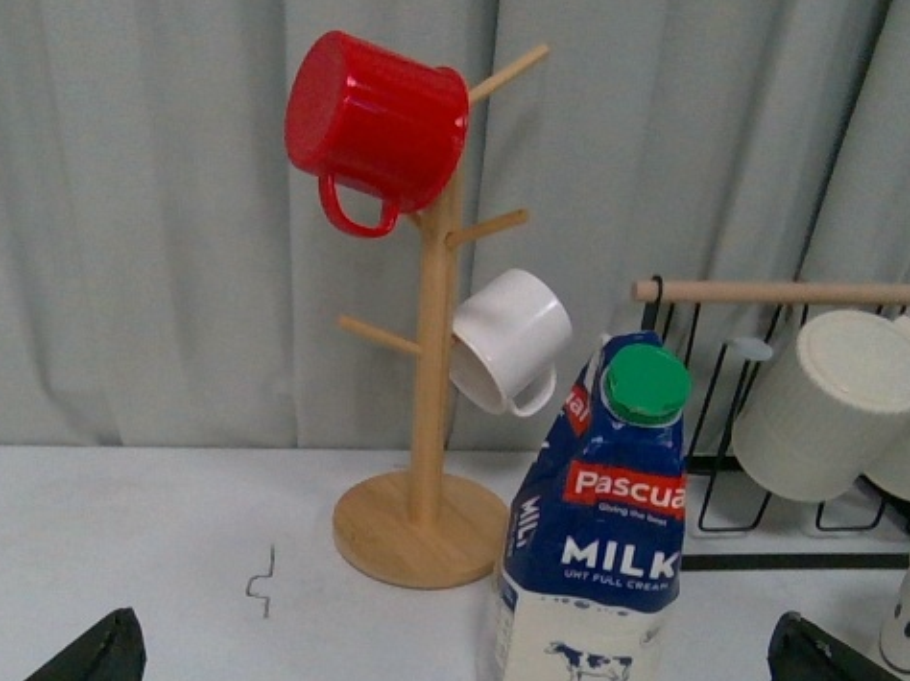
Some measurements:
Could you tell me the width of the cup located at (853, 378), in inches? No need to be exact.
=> 3 in
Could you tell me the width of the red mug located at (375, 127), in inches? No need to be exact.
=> 4 in
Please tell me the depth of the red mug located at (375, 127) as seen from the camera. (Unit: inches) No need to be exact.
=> 14 in
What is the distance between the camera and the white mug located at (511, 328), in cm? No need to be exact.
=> 47 cm
